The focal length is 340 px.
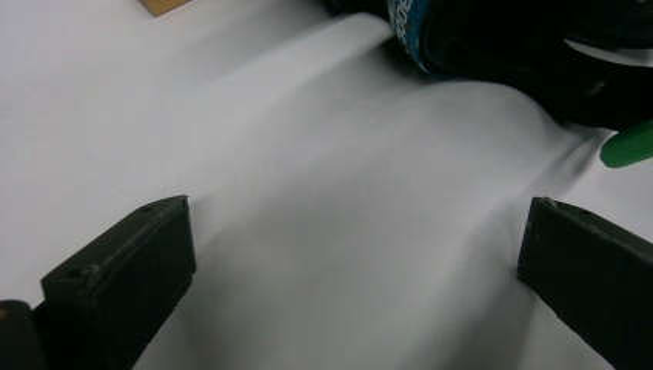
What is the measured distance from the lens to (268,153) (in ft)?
0.40

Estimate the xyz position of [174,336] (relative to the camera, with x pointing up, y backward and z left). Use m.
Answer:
(-0.040, -0.087, 0.040)

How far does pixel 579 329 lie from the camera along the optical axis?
72mm

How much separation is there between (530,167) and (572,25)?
0.08 meters

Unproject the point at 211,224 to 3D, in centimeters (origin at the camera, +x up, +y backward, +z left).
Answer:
(-1.3, -11.1, 3.8)

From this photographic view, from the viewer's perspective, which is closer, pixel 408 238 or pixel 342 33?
pixel 408 238

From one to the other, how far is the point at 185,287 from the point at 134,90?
8.9 cm

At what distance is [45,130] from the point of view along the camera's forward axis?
12.5 centimetres

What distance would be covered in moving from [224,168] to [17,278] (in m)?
0.07

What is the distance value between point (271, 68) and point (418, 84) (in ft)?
0.20

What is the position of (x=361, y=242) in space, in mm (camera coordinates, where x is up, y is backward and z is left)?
(-19, -108, -11)

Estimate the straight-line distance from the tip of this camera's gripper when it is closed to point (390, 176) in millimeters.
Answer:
17

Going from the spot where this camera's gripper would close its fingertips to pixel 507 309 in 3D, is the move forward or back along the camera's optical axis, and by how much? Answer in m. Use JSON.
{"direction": "back", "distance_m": 0.023}

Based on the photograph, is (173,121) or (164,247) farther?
(173,121)

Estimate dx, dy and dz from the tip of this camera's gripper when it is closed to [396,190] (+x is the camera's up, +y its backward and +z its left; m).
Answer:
(0.006, -0.003, -0.015)

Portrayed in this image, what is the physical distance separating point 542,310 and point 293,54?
0.412 ft

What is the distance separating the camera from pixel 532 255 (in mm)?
86

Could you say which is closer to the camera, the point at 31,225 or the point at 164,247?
the point at 164,247

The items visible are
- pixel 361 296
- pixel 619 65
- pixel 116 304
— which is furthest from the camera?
pixel 619 65

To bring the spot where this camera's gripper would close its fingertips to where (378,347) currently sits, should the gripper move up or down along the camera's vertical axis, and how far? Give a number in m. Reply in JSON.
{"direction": "down", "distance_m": 0.039}

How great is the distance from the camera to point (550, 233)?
0.260ft

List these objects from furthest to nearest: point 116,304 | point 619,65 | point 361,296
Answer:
point 619,65
point 361,296
point 116,304

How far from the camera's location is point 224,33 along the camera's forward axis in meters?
0.15

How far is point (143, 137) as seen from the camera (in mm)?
124

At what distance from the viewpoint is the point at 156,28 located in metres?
0.15

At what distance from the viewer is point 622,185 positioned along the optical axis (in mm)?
109
